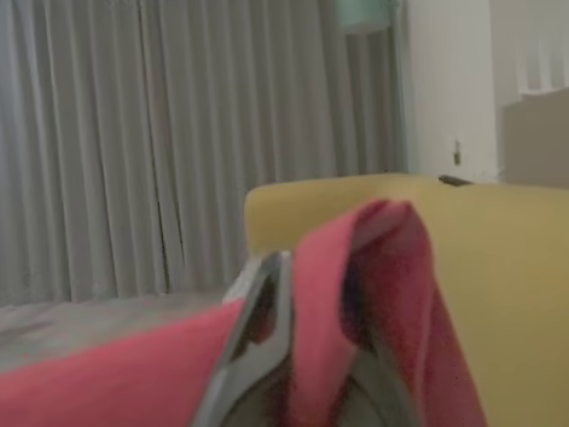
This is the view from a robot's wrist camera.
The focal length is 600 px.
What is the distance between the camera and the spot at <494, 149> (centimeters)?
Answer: 183.4
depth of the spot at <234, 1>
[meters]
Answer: 3.789
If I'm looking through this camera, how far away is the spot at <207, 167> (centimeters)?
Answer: 385.2
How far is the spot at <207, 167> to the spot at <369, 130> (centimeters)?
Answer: 106.6
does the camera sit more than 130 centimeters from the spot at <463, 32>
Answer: Yes
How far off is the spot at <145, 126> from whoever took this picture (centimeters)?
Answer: 385.4
